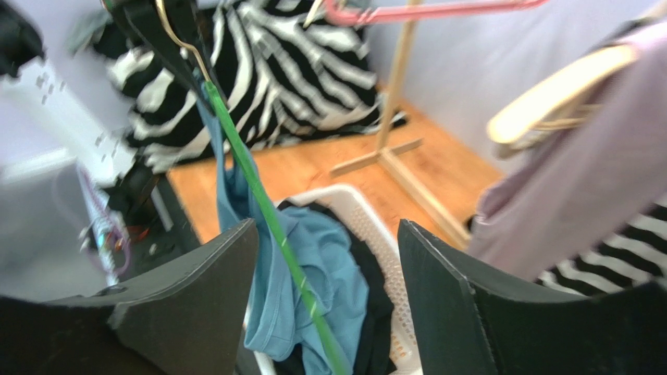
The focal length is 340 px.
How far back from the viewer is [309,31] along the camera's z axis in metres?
0.792

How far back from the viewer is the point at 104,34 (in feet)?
2.125

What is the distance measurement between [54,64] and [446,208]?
0.878 metres

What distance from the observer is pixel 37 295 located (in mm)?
568

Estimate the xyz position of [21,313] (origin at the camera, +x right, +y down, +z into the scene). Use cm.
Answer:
(-3.7, 1.5, 4.0)

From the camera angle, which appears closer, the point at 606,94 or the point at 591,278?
the point at 606,94

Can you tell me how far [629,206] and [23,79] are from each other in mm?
767

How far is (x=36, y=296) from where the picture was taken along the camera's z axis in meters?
0.567

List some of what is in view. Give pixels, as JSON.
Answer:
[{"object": "hanger", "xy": [258, 195]}]

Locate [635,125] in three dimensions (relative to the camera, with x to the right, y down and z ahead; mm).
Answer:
(260, -52, 282)

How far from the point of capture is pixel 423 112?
1.001 metres

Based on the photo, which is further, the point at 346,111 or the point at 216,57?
the point at 346,111

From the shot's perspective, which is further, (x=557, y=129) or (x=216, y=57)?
(x=216, y=57)

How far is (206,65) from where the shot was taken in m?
0.327

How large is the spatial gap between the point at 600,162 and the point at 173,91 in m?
0.713

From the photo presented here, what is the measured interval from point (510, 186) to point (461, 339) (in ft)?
1.022

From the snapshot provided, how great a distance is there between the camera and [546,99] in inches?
9.56

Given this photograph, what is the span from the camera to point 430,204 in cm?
73.0
